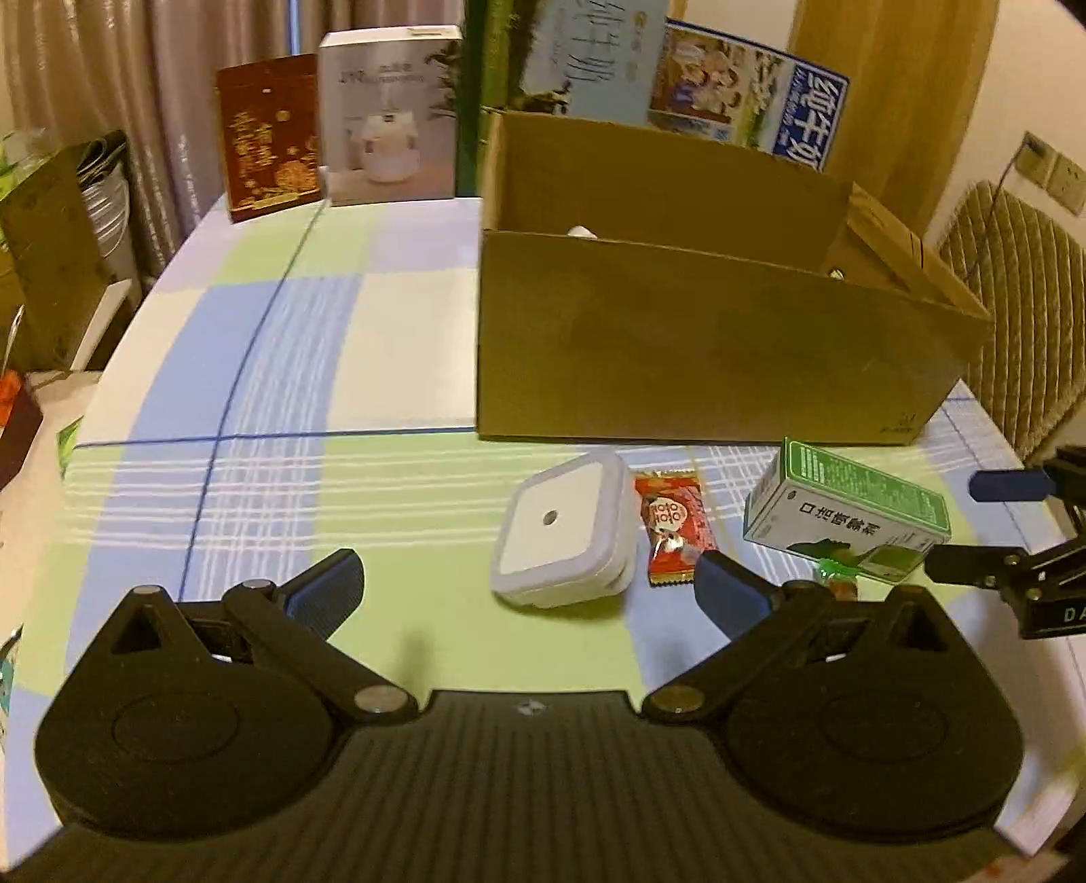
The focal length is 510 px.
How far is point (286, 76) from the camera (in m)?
0.359
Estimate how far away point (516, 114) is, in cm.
32.9
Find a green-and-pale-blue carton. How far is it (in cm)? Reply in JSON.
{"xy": [577, 53], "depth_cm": 39.6}
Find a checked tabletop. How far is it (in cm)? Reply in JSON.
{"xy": [285, 380], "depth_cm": 30.8}
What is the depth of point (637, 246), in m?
0.198
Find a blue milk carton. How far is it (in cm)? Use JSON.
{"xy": [754, 105], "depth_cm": 48.1}
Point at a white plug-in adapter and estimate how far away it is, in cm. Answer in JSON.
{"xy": [563, 534], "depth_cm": 20.1}
